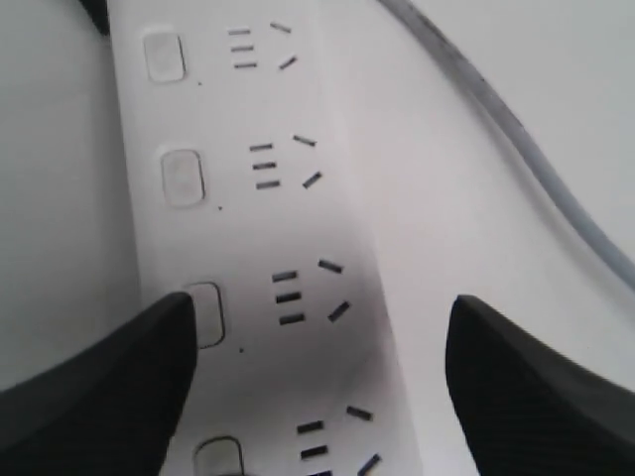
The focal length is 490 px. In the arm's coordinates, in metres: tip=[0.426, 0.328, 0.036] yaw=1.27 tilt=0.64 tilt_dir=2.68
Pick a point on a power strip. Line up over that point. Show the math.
Power strip: pixel (245, 202)
Where the gripper would land: (309, 353)
Offset right in the picture ≈ -0.021 m
Offset up in the picture ≈ 0.046 m
Picture right, in the arm's axes = (cos(yaw), sin(yaw)) = (cos(1.27), sin(1.27)) = (0.296, 0.955)
Picture up, in the arm's axes = (-sin(yaw), cos(yaw)) = (-0.955, 0.296)
Move = offset right × picture right + offset up × picture up = -0.021 × (0.296, 0.955) + 0.046 × (-0.955, 0.296) = (-0.050, -0.006) m
New position = tip + move = (0.426, 0.328) + (-0.050, -0.006) = (0.376, 0.322) m
Length of the move = √((-0.050)² + (-0.006)²) = 0.050 m
Lined up to begin with (within 0.02 m)? 0.050 ≥ 0.02, so no
